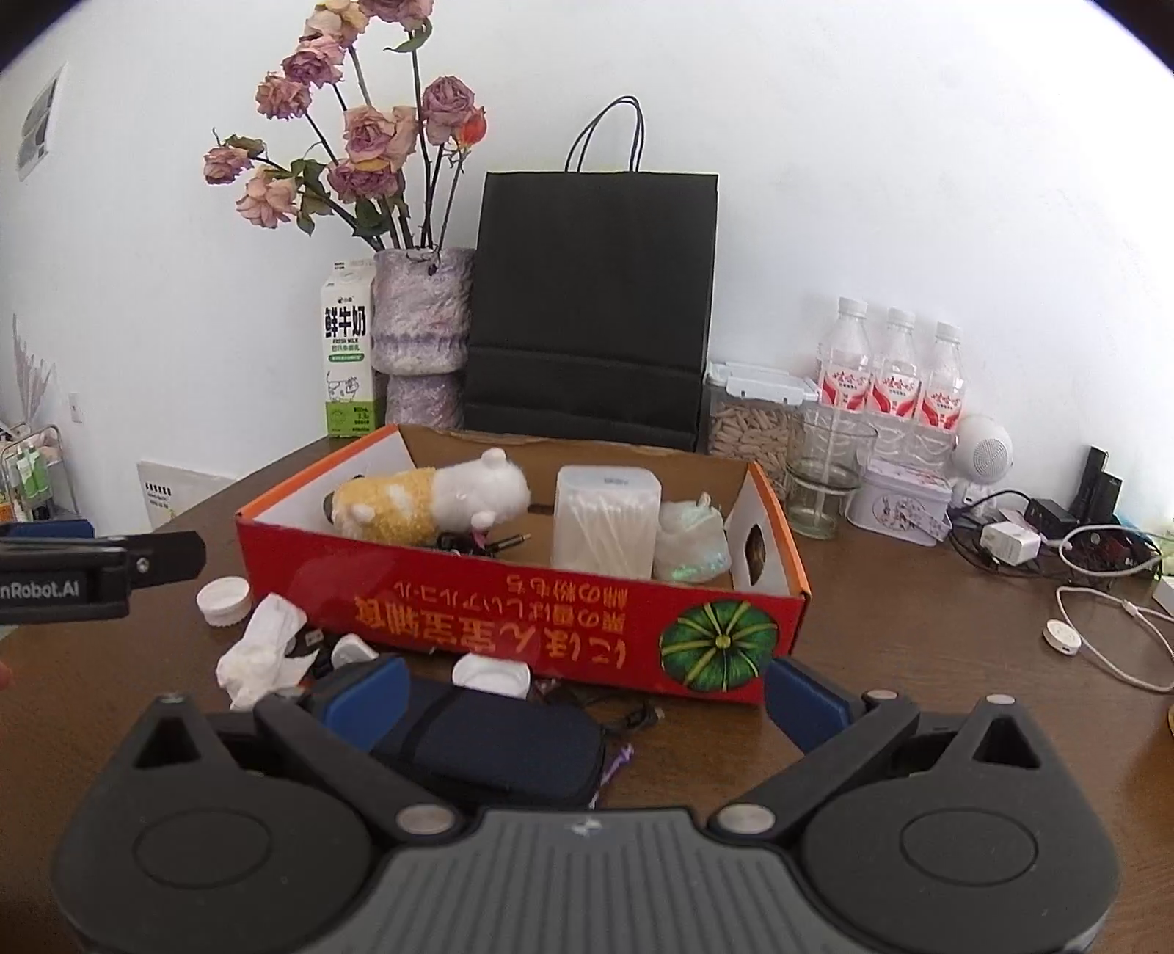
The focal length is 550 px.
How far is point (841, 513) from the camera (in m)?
0.48
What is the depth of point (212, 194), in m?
0.67
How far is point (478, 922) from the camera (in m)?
0.04
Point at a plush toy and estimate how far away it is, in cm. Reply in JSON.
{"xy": [409, 508], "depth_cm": 34.8}
